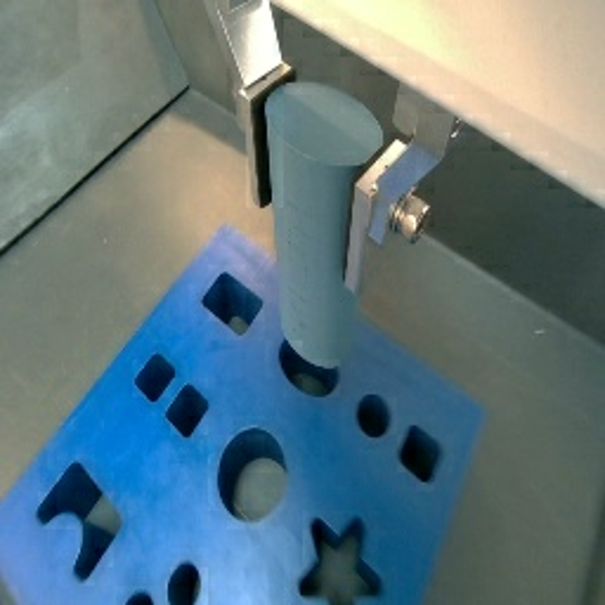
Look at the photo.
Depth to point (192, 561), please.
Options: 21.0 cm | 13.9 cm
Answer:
21.0 cm
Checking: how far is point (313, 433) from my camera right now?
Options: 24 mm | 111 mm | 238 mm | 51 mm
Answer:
238 mm
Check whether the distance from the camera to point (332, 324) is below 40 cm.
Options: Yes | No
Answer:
Yes
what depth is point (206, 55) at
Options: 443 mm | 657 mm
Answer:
443 mm
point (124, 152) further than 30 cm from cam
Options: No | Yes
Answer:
Yes
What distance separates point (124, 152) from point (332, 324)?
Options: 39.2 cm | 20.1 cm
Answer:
39.2 cm
